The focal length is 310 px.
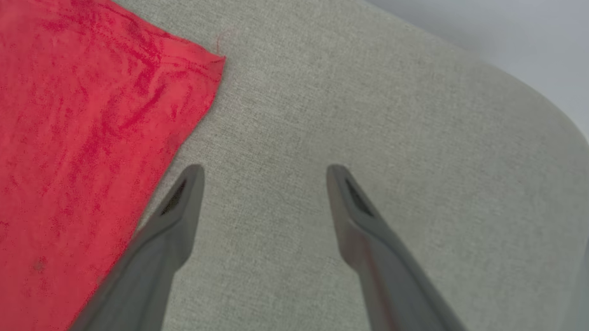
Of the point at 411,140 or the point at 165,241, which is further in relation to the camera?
the point at 411,140

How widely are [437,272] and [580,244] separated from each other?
154 millimetres

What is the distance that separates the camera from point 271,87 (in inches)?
8.51

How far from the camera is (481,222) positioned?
260mm

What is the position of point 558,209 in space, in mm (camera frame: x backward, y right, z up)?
(-287, 228, -38)

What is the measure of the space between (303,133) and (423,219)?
0.112 meters

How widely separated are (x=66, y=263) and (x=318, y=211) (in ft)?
0.542

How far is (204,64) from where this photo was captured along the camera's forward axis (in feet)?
0.669

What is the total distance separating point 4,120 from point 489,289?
1.205 ft

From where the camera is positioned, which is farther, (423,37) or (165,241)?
(423,37)

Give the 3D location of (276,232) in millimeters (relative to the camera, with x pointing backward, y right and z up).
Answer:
(-212, -13, -45)

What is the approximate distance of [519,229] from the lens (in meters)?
0.271

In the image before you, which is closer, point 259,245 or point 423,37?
point 259,245

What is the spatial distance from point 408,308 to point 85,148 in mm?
197

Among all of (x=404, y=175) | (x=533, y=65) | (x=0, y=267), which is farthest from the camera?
(x=533, y=65)

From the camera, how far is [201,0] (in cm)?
20.8

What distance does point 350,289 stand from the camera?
8.92 inches

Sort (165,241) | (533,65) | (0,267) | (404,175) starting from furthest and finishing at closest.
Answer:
(533,65) > (404,175) > (0,267) > (165,241)

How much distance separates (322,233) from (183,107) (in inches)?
5.03

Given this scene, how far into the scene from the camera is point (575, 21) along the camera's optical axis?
357mm

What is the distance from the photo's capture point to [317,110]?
22.4cm

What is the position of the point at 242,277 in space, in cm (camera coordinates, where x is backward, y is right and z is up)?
(-20.6, -3.5, -7.5)

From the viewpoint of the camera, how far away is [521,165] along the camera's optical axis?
10.86 inches
